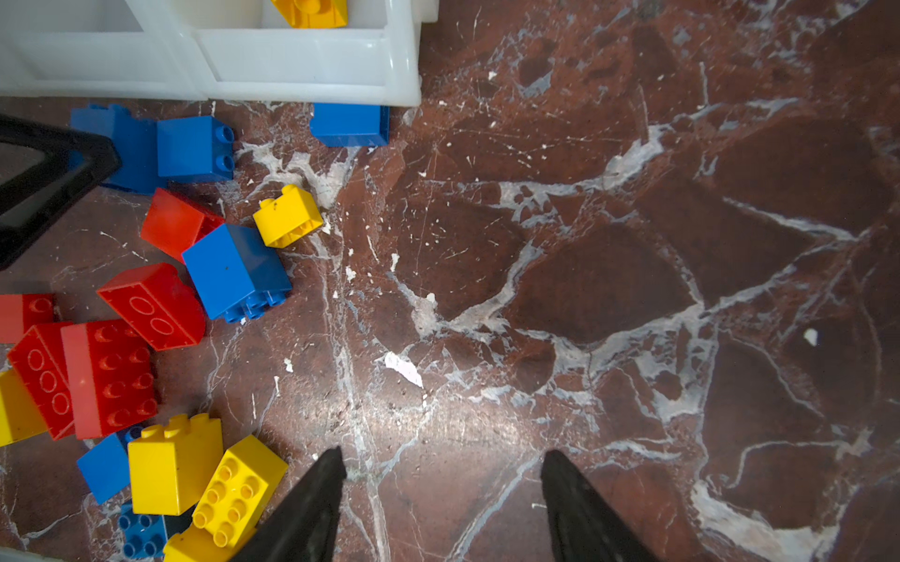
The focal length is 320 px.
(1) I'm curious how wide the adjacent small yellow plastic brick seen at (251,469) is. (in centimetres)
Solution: About 3.5 cm across.
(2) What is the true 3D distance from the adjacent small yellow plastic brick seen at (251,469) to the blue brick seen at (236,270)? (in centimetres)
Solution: They're about 10.9 cm apart.
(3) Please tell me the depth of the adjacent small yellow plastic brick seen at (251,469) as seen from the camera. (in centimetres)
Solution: Approximately 18.4 cm.
